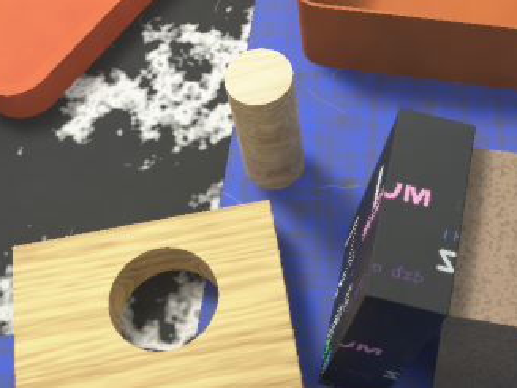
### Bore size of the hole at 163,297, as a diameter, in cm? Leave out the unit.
5.0

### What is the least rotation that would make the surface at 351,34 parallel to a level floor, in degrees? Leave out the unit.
90

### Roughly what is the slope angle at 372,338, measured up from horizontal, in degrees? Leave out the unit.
90

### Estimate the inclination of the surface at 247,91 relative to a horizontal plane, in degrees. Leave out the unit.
0

